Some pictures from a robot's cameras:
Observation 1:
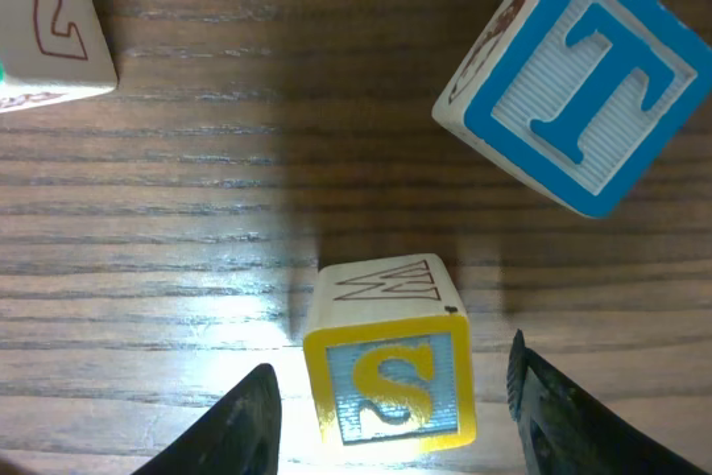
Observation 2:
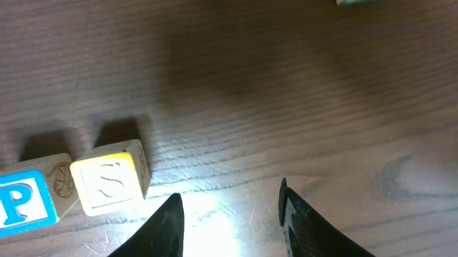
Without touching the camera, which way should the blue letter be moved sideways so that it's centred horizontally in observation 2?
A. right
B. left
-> A.
